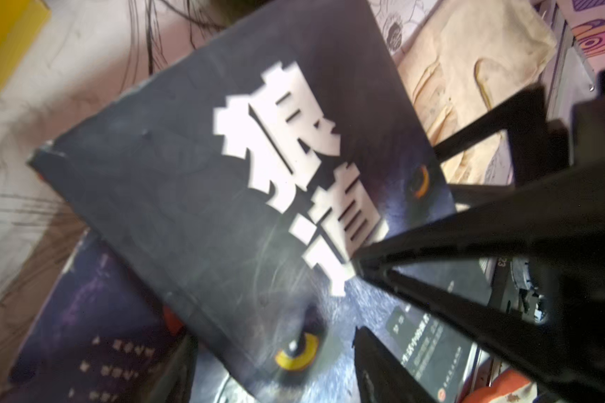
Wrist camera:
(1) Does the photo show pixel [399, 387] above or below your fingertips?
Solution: below
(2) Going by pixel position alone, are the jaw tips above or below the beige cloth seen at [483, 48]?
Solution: below
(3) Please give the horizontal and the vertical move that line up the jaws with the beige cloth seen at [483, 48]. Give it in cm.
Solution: 20.0 cm to the right; 11.2 cm up
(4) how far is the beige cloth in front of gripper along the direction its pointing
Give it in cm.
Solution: 20.5 cm
